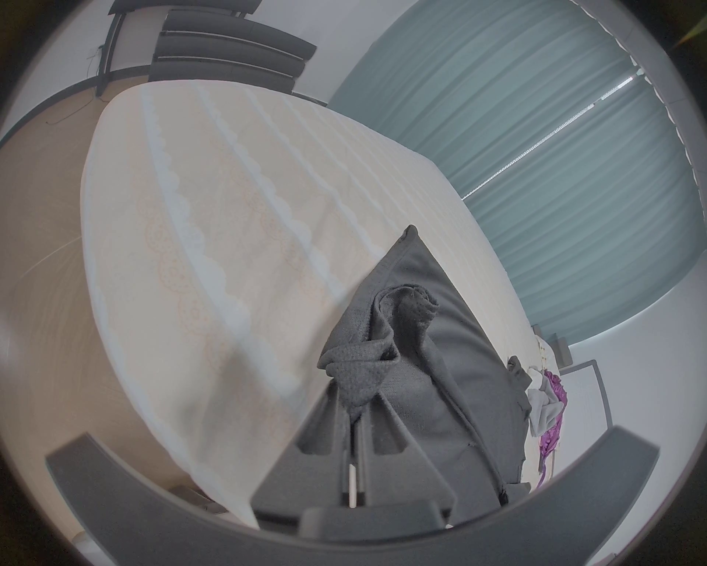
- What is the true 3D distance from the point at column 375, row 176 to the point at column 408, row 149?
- 660 mm.
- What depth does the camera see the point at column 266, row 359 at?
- 101 mm.
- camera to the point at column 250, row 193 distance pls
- 140 mm.
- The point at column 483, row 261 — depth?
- 619 mm.
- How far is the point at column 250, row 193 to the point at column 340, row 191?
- 118 mm.
